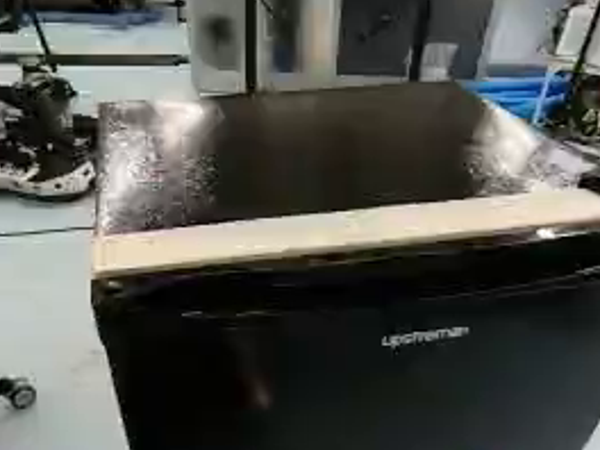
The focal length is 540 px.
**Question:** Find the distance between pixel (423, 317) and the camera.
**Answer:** roughly 39.0 cm

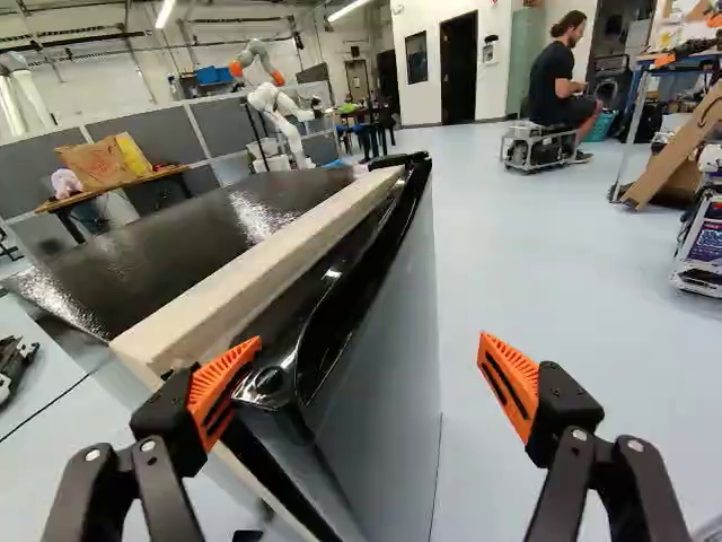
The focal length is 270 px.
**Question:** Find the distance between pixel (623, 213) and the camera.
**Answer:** roughly 183.1 cm

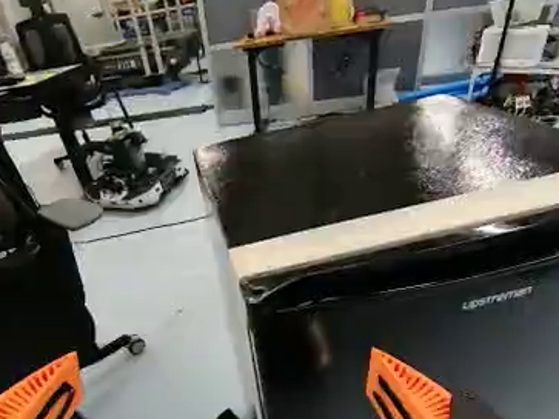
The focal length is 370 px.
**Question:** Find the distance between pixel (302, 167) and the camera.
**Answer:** roughly 49.5 cm

